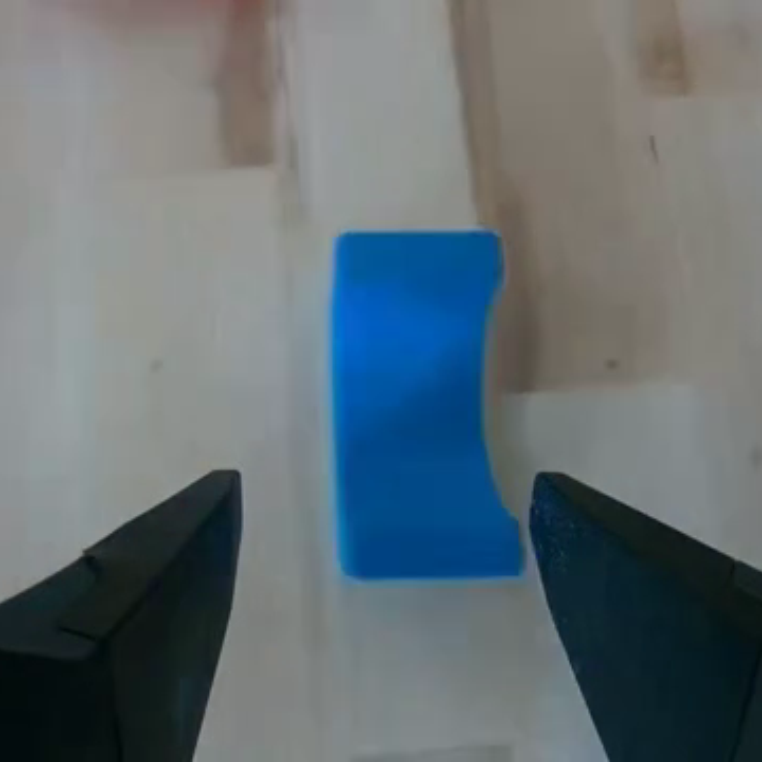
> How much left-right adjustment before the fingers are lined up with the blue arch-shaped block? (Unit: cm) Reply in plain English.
Just about 0.6 centimetres to the right.
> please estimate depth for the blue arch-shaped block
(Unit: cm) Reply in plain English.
13.0 centimetres from the camera.
